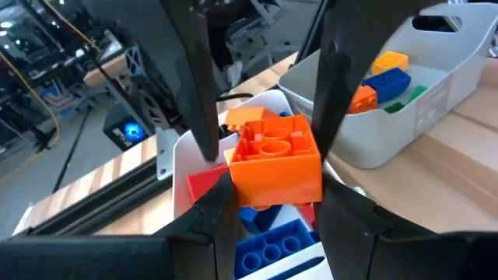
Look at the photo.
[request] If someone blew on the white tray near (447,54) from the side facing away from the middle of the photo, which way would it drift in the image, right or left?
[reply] left
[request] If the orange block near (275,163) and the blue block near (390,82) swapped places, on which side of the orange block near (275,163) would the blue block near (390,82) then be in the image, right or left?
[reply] left
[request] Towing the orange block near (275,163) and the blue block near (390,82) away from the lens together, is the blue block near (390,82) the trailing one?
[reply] no
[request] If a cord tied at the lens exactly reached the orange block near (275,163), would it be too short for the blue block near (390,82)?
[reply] yes
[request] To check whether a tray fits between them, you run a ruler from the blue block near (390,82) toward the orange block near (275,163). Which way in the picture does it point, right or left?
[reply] left
